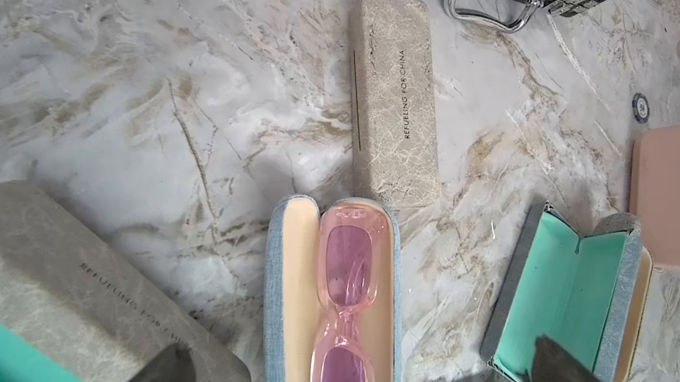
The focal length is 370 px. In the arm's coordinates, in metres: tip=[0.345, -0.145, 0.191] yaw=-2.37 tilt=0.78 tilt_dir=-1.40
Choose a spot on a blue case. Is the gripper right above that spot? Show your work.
Blue case: at (276, 322)
Spot straight below the gripper: (231, 267)
Offset right in the image ≈ 0.017 m
Offset up in the image ≈ -0.024 m
Image right, in the arm's axes = (cos(yaw), sin(yaw)) = (cos(-2.37), sin(-2.37)) = (-0.717, -0.697)
Image up, in the arm's axes = (-sin(yaw), cos(yaw)) = (0.697, -0.717)
Move = offset right · image right + offset up · image up = 0.017 · (-0.717, -0.697) + (-0.024) · (0.697, -0.717) = (-0.029, 0.005) m
New position = tip + move = (0.345, -0.145) + (-0.029, 0.005) = (0.316, -0.140) m
Length of the move = √((-0.029)² + 0.005²) = 0.029 m
Lined up (within 0.02 m)? 0.029 ≥ 0.02, so no
